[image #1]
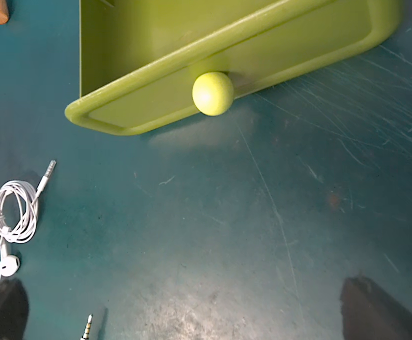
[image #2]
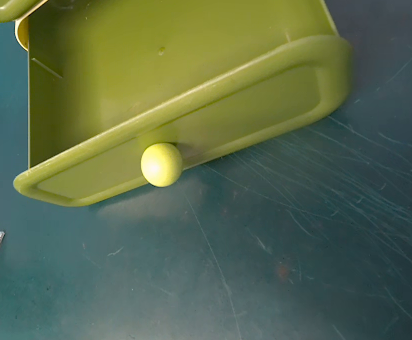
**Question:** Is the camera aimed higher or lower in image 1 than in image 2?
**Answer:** Lower.

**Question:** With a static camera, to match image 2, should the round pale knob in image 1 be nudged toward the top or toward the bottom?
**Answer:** Toward the bottom.

